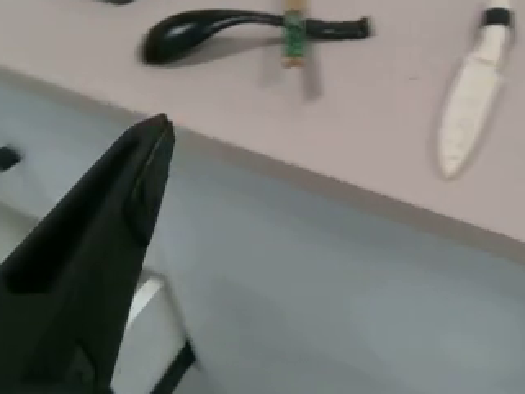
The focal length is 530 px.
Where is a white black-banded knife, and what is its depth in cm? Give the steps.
Pixel: (475, 105)
Endpoints: (455, 78), (497, 95)
Apparent size = sqrt((497 - 455)^2 + (95 - 78)^2) = 45 px
Physical size ≈ 2.9 cm
Depth = focal length * physical size / apparent size = 530 * 2.9 / 45 = 34.2 cm
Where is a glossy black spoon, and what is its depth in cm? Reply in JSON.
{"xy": [188, 36], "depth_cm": 36.3}
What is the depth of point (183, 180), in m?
0.391
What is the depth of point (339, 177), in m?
0.294
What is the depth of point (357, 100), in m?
0.343
